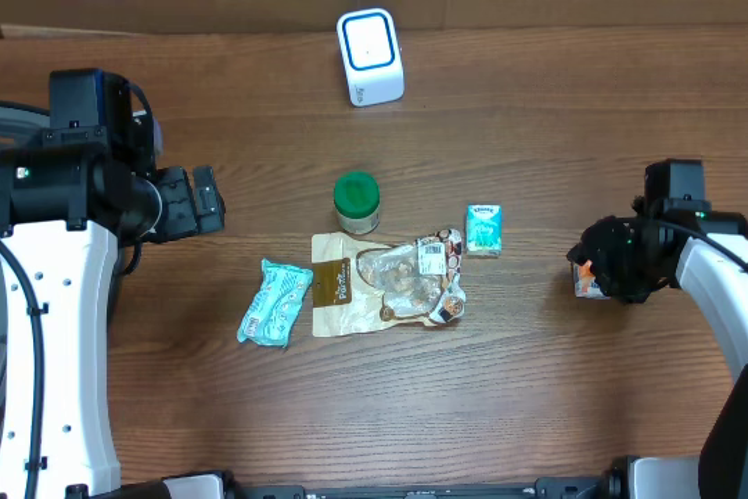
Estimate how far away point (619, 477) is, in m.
0.70
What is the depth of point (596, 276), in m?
0.79
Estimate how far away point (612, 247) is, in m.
0.77
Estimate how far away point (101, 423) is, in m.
0.42
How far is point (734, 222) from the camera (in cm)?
60.7
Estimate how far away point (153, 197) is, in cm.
56.7
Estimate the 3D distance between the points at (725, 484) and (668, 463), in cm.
15.6
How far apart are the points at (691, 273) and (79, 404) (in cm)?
51.3
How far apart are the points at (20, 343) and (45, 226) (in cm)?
7.6
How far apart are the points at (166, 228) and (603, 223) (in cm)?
51.0
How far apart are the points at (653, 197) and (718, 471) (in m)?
0.33
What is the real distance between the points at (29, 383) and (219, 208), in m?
0.27
